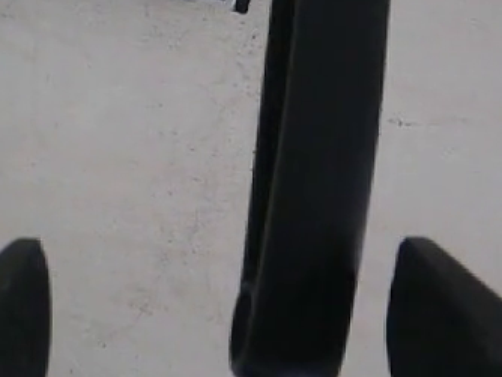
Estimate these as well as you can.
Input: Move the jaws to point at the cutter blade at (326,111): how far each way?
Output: The sideways and vertical offset from the gripper's axis to the cutter blade at (326,111) is 1.9 cm right and 2.2 cm up.
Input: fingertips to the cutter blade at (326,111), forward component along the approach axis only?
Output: The along-axis distance from the fingertips to the cutter blade at (326,111) works out to 2.3 cm.
